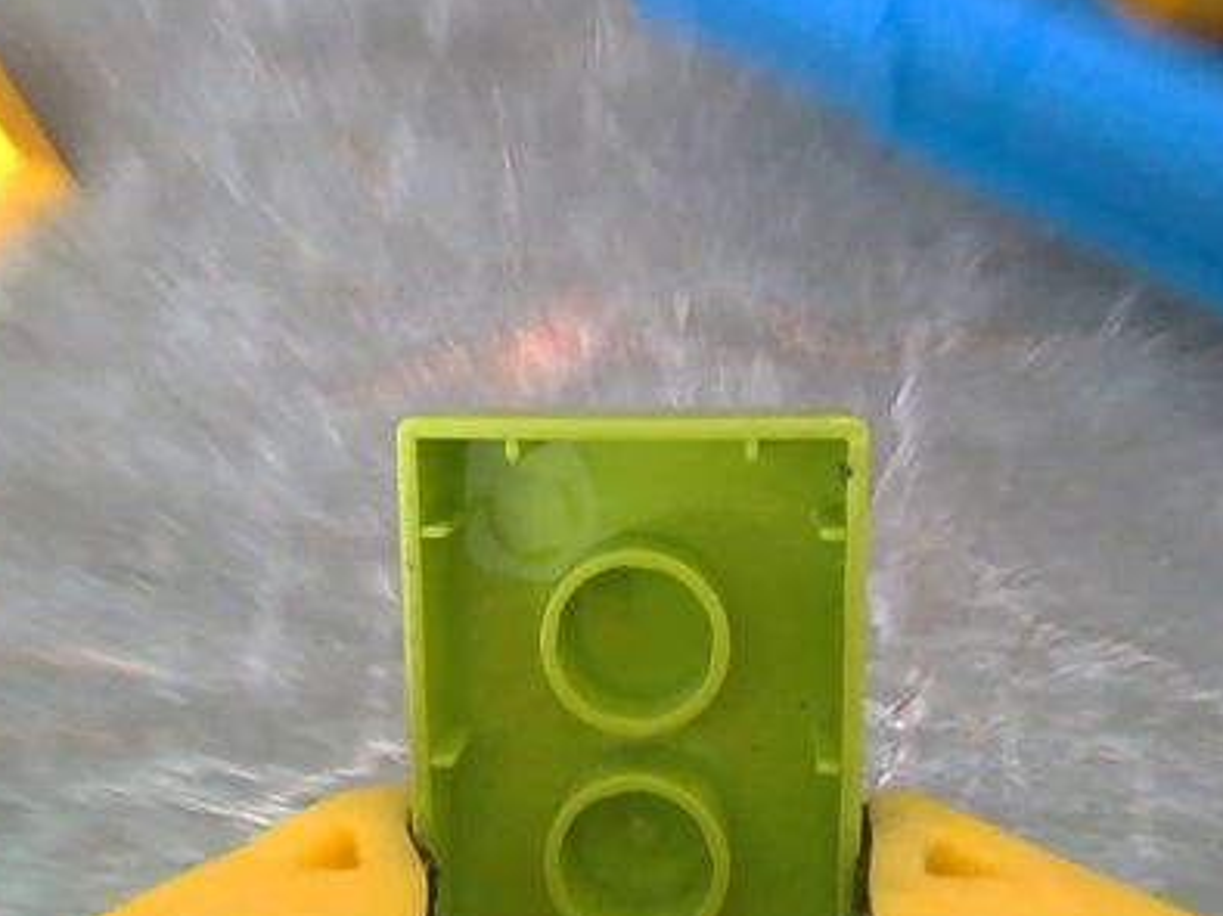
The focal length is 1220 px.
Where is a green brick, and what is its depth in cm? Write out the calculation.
Location: (634, 588)
Edges: (414, 788), (861, 788)
Span in the image = 861 - 414 = 447 px
True span ≈ 3.0 cm
Depth = focal length * true span / span in the image = 1220 * 3.0 / 447 = 8.2 cm
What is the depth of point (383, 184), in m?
0.214
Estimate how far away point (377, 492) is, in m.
0.208
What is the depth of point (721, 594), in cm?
8.4
